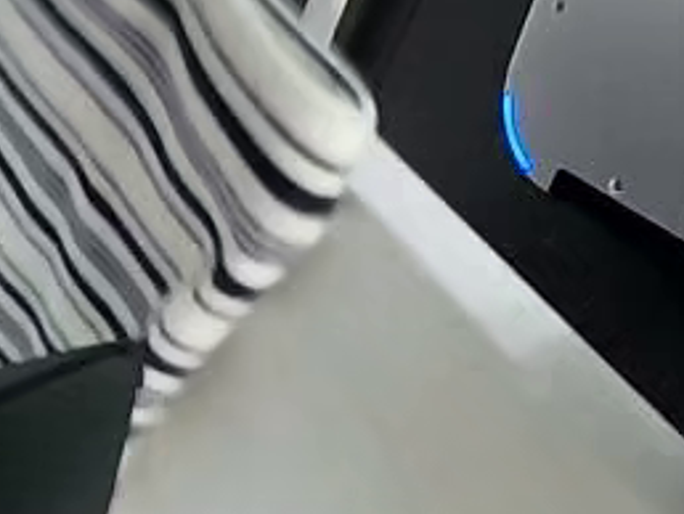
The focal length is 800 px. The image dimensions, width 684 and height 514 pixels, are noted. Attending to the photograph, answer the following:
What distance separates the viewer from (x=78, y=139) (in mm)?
162

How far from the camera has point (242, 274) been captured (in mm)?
132

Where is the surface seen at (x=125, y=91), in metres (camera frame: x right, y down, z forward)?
(-0.039, -0.030, 0.150)

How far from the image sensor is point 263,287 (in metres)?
0.133

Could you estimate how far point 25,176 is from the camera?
0.178m

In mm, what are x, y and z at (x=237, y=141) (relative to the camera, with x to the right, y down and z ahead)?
(-16, -18, 129)

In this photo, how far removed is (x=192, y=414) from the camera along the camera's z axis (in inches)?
5.91

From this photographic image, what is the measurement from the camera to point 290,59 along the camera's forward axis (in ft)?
0.401

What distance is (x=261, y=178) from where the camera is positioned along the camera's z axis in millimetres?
126

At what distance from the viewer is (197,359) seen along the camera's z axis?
14.5 centimetres

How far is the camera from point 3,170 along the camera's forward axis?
0.185 m
